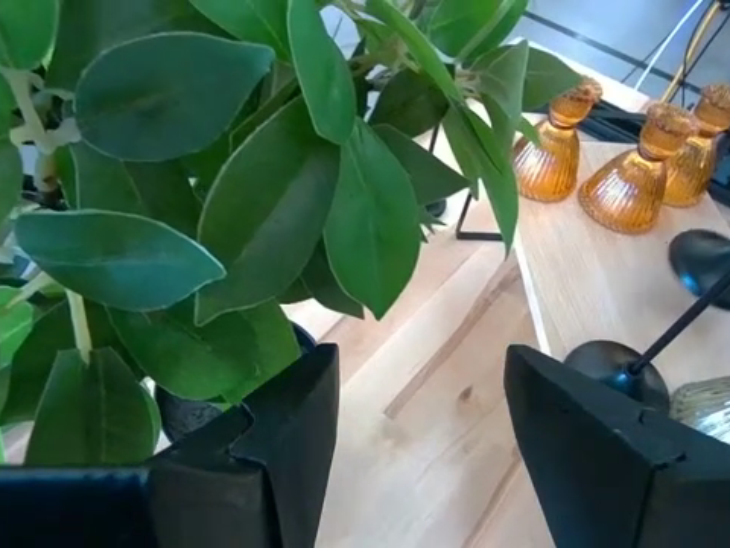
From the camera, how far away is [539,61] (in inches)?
5.84

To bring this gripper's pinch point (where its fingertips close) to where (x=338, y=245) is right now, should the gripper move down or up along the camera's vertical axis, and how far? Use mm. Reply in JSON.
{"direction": "up", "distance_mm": 27}

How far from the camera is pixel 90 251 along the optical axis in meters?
0.08

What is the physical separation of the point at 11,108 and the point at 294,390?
73 millimetres

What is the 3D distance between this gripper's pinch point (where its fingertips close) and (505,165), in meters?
0.07

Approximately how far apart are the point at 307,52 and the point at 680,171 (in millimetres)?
435

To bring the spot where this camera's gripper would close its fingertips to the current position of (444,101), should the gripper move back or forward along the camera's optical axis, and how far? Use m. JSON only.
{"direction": "forward", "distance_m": 0.046}

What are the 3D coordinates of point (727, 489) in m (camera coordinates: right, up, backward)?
(0.035, -0.021, -0.046)

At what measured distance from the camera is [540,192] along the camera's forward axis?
41.8cm

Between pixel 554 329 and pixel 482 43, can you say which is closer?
pixel 482 43

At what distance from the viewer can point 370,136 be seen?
0.12 meters

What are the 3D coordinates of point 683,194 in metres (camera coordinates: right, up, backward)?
(0.283, 0.071, -0.426)

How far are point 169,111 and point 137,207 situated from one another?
0.02 meters

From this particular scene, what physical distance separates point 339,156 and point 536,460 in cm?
7.3

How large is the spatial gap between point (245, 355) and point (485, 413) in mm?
366

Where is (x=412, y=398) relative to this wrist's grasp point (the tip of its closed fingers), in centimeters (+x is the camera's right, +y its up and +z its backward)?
(3.2, -9.7, -35.3)

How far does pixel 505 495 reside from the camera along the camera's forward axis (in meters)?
0.41

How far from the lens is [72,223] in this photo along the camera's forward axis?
0.257 ft

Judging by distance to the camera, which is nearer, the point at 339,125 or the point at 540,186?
the point at 339,125

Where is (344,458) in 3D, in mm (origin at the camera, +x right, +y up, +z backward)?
(-17, -160, -424)

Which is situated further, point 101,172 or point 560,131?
point 560,131

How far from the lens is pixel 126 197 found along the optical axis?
0.10 meters

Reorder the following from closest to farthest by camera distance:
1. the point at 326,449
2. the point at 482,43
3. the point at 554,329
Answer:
the point at 326,449, the point at 482,43, the point at 554,329

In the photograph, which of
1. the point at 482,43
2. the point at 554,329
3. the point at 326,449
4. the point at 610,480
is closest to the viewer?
the point at 610,480

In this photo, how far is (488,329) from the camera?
20.19 inches

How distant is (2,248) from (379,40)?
11.8 cm

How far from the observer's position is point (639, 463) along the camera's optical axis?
5.9 centimetres
